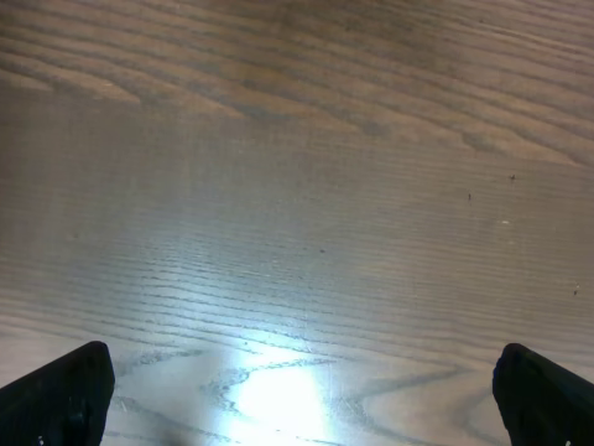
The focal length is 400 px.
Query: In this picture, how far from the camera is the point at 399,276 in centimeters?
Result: 32.1 centimetres
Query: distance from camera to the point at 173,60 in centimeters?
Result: 28.4 centimetres
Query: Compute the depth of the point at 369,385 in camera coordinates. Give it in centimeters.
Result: 33.3 centimetres
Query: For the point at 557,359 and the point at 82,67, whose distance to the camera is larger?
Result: The point at 557,359
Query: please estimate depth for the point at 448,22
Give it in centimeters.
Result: 29.7 centimetres
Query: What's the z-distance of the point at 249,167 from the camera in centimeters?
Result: 29.9 centimetres
